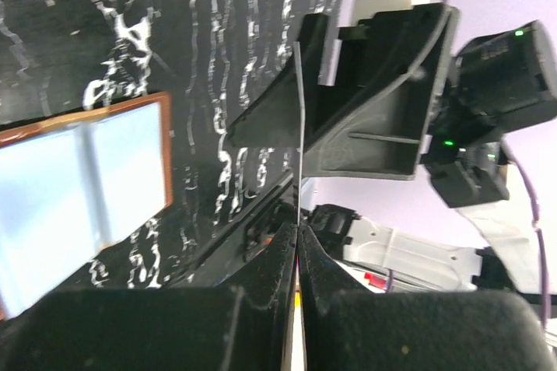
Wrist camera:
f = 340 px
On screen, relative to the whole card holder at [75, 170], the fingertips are lower.
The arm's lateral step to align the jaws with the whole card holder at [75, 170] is 5.2 inches left.
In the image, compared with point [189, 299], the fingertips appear higher.
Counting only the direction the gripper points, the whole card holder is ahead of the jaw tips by 2.1 inches.
